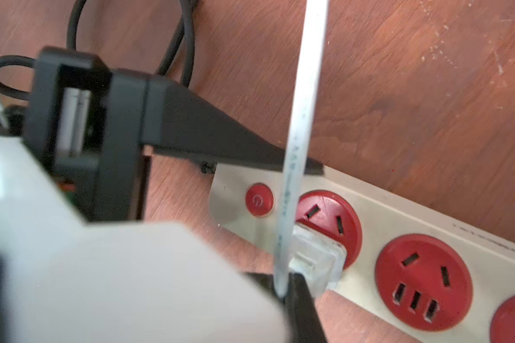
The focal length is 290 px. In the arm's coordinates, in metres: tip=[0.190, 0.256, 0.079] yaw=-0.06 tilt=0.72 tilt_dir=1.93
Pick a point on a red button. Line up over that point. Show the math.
Red button: at (260, 200)
Spot straight below the gripper: (329, 251)
Gap right in the image ~ -0.029 m
Gap up in the image ~ 0.025 m
Image right, in the arm's axes = (cos(yaw), sin(yaw)) = (cos(-0.06), sin(-0.06)) = (0.998, -0.060)
Image up, in the arm's axes = (-sin(yaw), cos(yaw)) = (0.060, 0.998)
Move = gap right * image right + gap up * image up = -0.029 * (0.998, -0.060) + 0.025 * (0.060, 0.998) = (-0.027, 0.027) m
Goal = tip + move = (0.190, 0.256) + (-0.027, 0.027) = (0.163, 0.283) m
Length of the move = sqrt((-0.027)**2 + 0.027**2) = 0.038 m
Lined up to begin with (within 0.02 m)? 0.038 >= 0.02, so no
